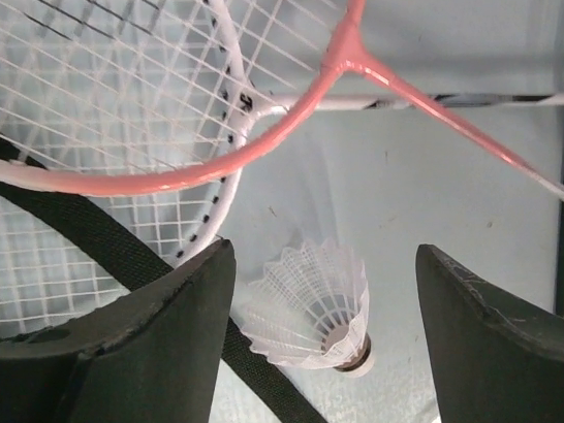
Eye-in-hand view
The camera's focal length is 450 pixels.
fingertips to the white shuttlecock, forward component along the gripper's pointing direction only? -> 0.017 meters
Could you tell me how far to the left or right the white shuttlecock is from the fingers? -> 0.009 meters left
